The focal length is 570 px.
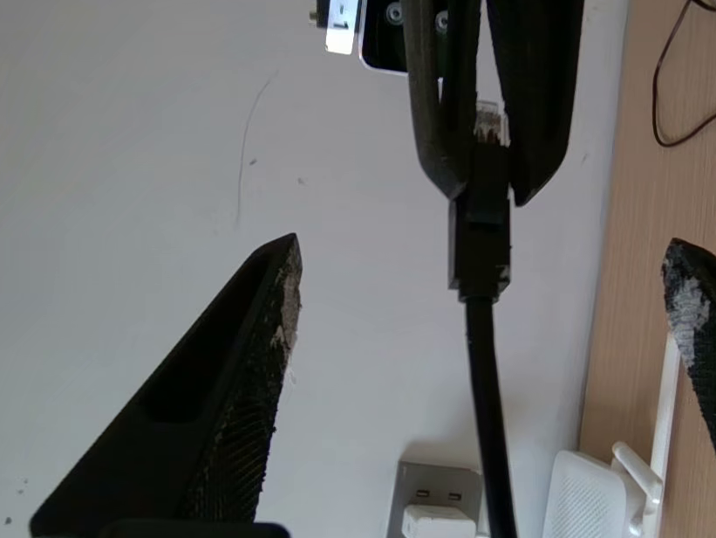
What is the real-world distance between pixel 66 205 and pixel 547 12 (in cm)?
50.2

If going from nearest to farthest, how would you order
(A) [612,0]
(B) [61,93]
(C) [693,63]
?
(C) [693,63], (B) [61,93], (A) [612,0]

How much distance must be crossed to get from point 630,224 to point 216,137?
0.404 metres

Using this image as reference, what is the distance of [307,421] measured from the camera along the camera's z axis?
1.729 feet

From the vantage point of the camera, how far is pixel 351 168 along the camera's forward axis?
0.555 m

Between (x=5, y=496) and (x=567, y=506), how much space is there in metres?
0.479

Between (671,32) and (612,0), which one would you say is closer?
(671,32)

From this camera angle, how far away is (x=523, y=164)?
120 mm

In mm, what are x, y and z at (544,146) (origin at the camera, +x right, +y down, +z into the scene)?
(41, -27, 119)

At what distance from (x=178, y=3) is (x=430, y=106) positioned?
52.3 cm

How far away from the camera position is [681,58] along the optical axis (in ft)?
1.634

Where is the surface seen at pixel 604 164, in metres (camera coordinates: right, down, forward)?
(0.269, -0.114, 0.590)

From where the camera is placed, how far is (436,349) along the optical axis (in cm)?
54.3

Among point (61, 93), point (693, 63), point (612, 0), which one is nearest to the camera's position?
point (693, 63)

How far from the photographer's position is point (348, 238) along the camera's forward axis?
0.547m

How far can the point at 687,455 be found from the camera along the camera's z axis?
15.58 inches

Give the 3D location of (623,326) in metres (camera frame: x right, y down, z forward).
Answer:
(0.252, 0.054, 0.509)

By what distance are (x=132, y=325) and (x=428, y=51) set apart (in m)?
0.467

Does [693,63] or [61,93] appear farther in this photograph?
[61,93]

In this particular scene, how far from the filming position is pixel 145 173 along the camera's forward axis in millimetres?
539

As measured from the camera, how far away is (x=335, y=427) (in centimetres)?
52.8

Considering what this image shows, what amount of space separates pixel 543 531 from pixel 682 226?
310mm

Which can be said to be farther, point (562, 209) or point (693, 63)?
point (562, 209)
